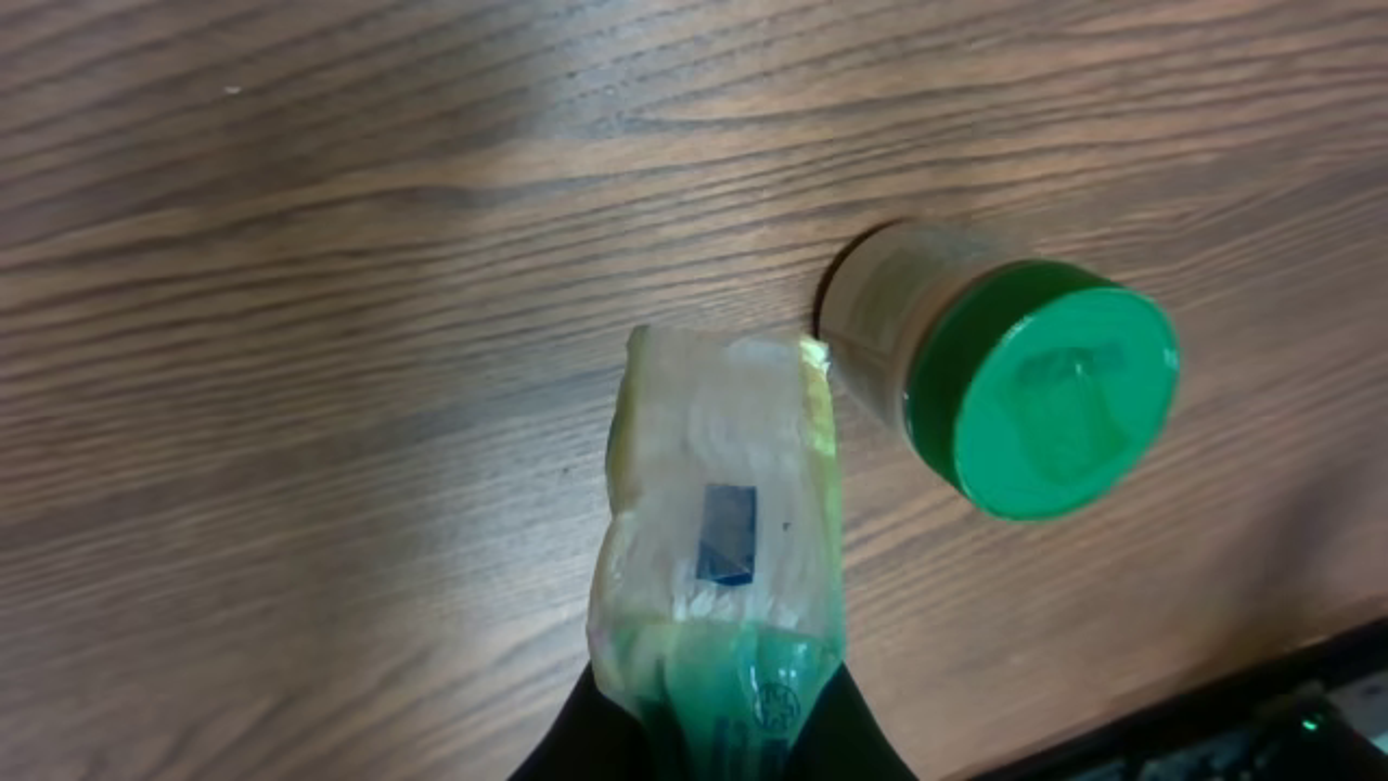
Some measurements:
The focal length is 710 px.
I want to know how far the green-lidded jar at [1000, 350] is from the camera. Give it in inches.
Approximately 6.5 inches.
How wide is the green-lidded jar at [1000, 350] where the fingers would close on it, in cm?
Approximately 5.9 centimeters.
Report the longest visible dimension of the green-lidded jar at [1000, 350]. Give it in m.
Approximately 0.101 meters.
